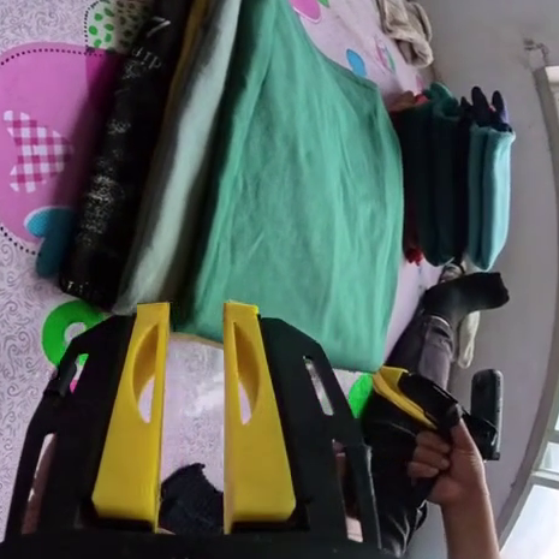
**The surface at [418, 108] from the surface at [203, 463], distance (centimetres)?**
72.7

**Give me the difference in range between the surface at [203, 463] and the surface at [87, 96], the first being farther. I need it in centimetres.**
10.7

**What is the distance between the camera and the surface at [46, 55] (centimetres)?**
18.2

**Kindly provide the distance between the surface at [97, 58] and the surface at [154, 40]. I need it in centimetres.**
4.9

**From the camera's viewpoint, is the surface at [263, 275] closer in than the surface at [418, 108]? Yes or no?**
Yes.

